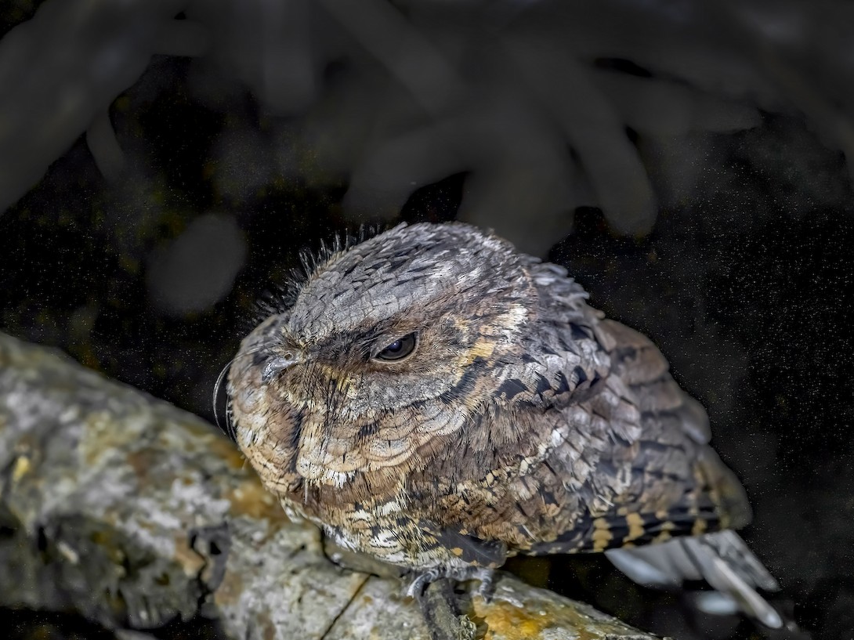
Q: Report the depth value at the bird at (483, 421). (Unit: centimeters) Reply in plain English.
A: Measured from the camera, the bird at (483, 421) is 22.1 cm away.
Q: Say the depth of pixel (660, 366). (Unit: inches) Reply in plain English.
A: Pixel (660, 366) is at a depth of 8.9 in.
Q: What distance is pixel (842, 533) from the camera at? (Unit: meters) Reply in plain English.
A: In this image, the depth of pixel (842, 533) is roughly 0.218 m.
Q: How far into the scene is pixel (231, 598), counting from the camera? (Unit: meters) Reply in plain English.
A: Relative to the camera, pixel (231, 598) sits at a depth of 0.238 m.
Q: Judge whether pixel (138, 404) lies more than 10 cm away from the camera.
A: Yes
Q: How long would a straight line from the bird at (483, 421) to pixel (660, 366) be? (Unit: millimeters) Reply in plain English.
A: The 3D distance between the bird at (483, 421) and pixel (660, 366) comes to 55 mm.
